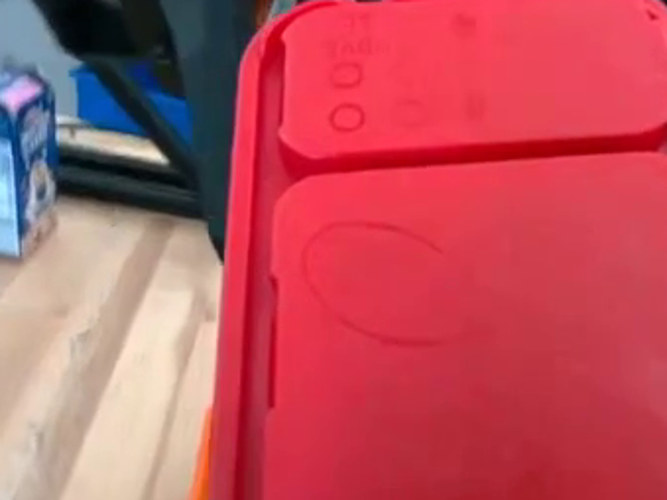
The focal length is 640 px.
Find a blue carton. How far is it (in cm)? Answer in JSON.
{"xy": [6, 107], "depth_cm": 43.7}
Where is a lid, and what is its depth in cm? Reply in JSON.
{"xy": [518, 459], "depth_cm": 4.9}
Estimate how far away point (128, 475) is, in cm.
36.9
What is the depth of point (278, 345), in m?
0.055
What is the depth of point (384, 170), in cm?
6.4
